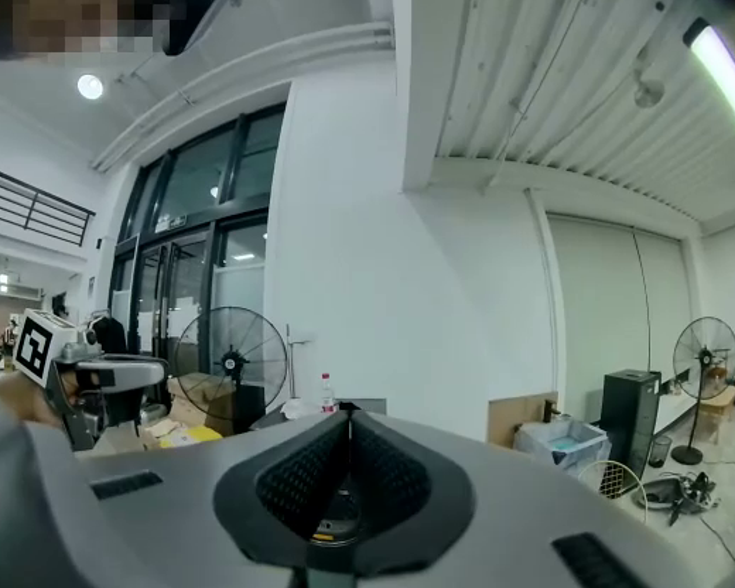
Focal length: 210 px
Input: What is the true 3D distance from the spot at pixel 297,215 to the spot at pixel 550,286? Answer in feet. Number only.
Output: 7.1
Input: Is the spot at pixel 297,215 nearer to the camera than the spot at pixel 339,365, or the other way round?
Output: spot at pixel 339,365
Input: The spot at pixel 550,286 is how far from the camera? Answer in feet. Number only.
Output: 4.8
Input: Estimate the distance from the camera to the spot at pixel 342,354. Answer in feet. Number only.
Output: 4.9
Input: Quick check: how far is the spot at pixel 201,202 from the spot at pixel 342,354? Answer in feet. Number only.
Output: 9.3
